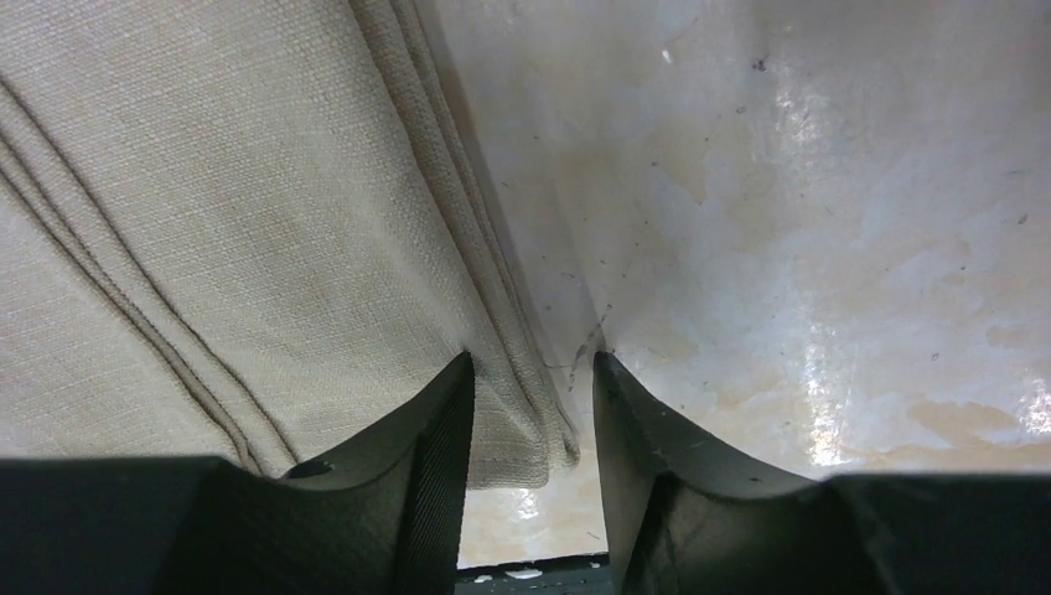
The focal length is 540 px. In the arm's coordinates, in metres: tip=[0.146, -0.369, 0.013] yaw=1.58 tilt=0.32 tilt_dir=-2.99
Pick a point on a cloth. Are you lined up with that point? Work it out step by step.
Cloth: at (253, 267)
Going straight down, the gripper lands at: (534, 367)
Offset right in the image ≈ -0.073 m
Offset up in the image ≈ 0.030 m
Image right, in the arm's axes = (cos(yaw), sin(yaw)) = (cos(1.58), sin(1.58)) = (-0.009, 1.000)
Image up, in the arm's axes = (-sin(yaw), cos(yaw)) = (-1.000, -0.009)
Move = offset right × image right + offset up × image up = -0.073 × (-0.009, 1.000) + 0.030 × (-1.000, -0.009) = (-0.029, -0.073) m
New position = tip + move = (0.146, -0.369) + (-0.029, -0.073) = (0.117, -0.442) m
Distance to move = √((-0.029)² + (-0.073)²) = 0.079 m
Lined up (within 0.02 m)? 0.079 ≥ 0.02, so no
